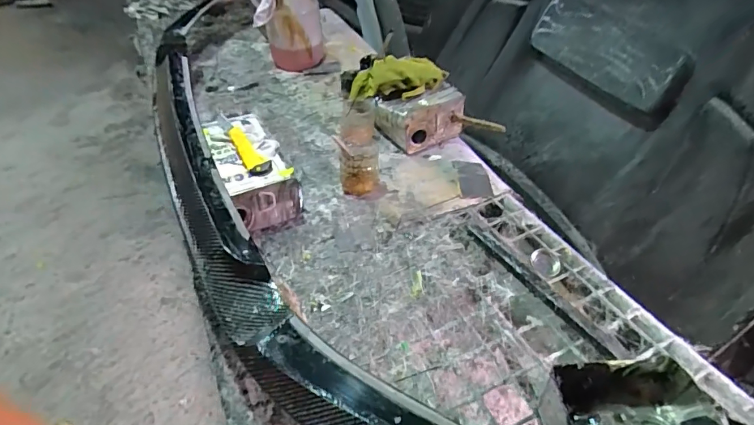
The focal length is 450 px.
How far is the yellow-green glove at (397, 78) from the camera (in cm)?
105.6
